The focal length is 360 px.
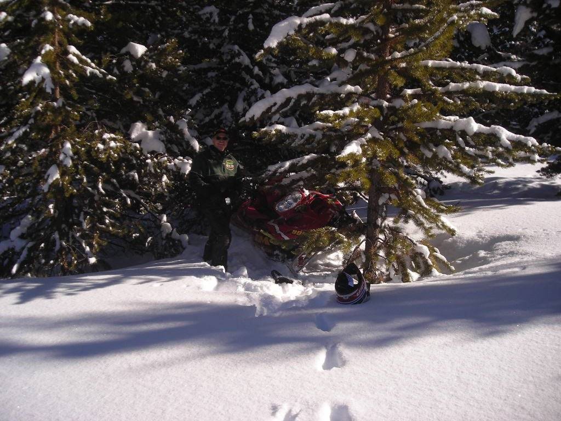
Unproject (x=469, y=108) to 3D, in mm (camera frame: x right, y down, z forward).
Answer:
(2448, -1318, 4629)

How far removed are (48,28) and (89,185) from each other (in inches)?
107

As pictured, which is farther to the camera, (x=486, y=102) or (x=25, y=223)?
(x=25, y=223)

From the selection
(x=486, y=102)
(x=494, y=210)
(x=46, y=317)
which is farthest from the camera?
(x=494, y=210)

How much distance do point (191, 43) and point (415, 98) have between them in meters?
6.73

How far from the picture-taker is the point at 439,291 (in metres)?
3.70

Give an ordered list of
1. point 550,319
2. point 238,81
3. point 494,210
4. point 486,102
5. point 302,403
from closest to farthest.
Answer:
point 302,403 < point 550,319 < point 486,102 < point 494,210 < point 238,81

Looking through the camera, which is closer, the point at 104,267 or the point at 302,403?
the point at 302,403

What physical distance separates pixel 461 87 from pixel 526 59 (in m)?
6.19

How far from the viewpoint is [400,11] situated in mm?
4367

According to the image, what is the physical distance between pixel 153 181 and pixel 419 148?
5241 mm

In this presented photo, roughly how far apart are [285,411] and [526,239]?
478 centimetres

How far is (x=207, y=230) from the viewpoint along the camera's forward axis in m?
9.41

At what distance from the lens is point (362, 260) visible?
17.5 feet

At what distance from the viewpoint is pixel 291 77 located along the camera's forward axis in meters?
9.05

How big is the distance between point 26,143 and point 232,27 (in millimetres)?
5121

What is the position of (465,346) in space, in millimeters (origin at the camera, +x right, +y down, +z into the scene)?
(1340, 987, 2586)

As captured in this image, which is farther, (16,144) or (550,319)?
(16,144)

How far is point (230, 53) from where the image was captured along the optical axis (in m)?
8.55

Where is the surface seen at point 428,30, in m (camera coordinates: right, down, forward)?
(1.71, -2.07, 4.12)

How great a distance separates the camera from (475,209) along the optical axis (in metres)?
7.95

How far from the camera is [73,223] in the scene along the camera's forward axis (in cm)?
663

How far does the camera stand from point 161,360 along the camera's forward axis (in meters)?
2.73
